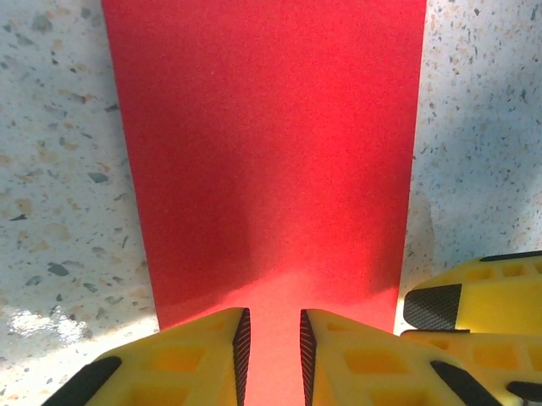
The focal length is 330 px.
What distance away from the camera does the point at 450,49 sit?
0.396ft

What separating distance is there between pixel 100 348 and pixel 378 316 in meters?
0.108

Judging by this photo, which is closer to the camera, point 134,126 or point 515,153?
point 134,126

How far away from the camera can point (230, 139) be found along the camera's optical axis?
0.094 metres

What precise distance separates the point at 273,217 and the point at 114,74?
0.195ft

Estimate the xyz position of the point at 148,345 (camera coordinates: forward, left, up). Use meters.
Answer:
(0.067, 0.025, -0.029)

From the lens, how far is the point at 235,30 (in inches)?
3.40

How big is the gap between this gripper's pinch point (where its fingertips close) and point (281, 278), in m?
0.023

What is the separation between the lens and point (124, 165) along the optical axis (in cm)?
8.5

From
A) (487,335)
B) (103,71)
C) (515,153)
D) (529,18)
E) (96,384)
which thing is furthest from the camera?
(515,153)

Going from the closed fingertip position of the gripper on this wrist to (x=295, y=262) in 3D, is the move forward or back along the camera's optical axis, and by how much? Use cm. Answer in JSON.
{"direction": "forward", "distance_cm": 2.2}

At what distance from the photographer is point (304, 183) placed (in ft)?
0.356

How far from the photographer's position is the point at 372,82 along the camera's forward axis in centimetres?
10.9

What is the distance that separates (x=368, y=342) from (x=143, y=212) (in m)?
0.065

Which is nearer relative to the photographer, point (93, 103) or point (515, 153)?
point (93, 103)

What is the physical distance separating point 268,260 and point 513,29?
135 mm

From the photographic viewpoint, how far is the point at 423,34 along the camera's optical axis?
11.4 centimetres

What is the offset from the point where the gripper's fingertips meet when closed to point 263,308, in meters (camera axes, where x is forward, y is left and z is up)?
(0.022, 0.004, -0.003)

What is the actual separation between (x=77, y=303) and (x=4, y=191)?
0.112ft

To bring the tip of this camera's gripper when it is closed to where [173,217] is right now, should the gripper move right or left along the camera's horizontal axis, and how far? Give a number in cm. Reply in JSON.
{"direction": "left", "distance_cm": 2.9}

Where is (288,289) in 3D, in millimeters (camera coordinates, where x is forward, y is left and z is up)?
(117, -6, -31)

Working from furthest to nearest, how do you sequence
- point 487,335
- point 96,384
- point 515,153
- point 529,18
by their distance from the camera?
1. point 515,153
2. point 529,18
3. point 487,335
4. point 96,384

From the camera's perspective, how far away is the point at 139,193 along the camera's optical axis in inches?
3.46

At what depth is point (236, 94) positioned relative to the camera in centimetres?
9.1

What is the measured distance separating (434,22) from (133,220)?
119mm

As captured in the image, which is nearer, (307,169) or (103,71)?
(103,71)

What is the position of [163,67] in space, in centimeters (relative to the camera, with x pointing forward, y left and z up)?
(8.2, 2.7, 3.4)
